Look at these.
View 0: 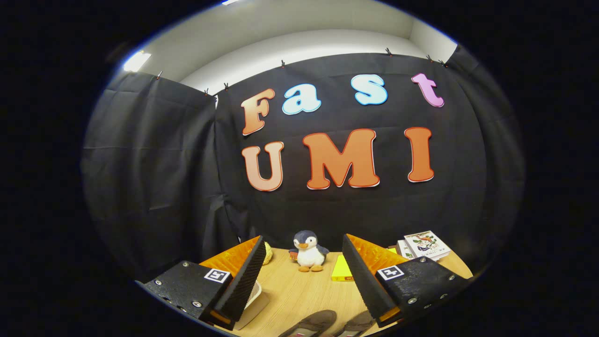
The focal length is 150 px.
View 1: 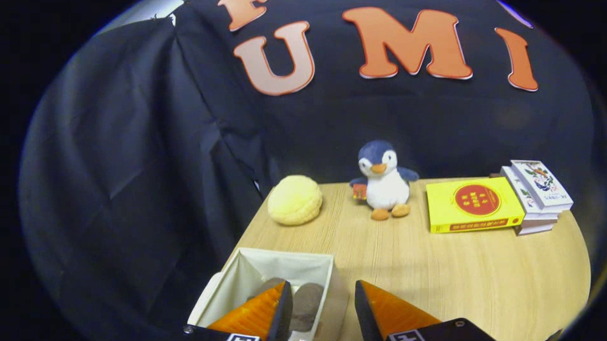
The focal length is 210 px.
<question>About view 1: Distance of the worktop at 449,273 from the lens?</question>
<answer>31.6 cm</answer>
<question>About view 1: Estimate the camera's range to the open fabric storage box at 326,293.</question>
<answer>22.7 cm</answer>
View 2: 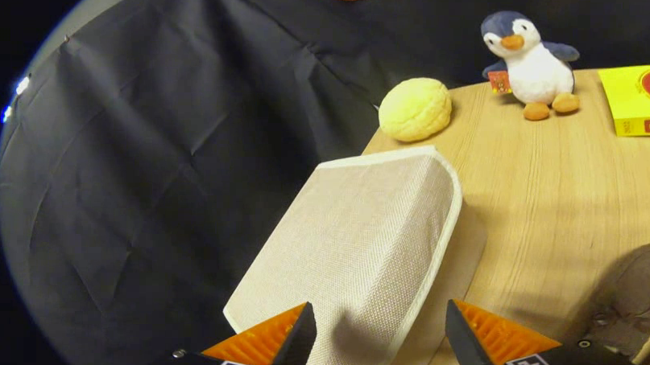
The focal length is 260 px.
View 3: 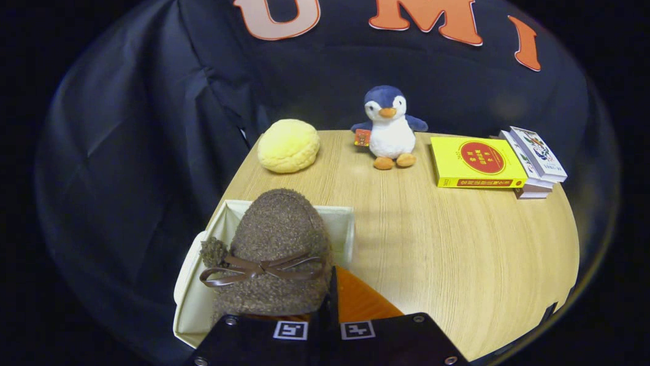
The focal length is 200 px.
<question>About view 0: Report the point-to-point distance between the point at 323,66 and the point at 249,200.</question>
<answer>114.8 cm</answer>
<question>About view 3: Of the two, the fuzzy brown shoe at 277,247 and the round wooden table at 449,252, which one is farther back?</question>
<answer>the round wooden table</answer>
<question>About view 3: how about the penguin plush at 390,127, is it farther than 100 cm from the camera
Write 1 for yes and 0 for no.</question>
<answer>0</answer>
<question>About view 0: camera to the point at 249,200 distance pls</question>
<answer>100.4 cm</answer>
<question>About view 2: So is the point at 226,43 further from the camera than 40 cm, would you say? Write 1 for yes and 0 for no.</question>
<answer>1</answer>
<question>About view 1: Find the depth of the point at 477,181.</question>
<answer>46.3 cm</answer>
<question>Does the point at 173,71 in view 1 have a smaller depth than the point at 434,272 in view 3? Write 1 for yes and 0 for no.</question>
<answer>0</answer>
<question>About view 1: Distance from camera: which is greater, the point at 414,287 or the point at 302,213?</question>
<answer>the point at 302,213</answer>
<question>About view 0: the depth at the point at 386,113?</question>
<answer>65.0 cm</answer>
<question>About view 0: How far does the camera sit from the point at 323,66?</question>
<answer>74.1 cm</answer>
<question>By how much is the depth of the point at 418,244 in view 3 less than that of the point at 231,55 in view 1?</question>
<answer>34.6 cm</answer>
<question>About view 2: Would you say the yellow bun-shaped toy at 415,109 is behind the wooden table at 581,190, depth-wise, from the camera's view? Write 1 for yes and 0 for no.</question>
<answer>1</answer>
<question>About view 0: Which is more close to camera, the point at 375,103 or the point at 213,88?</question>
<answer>the point at 375,103</answer>
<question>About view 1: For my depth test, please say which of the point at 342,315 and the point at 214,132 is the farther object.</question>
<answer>the point at 214,132</answer>
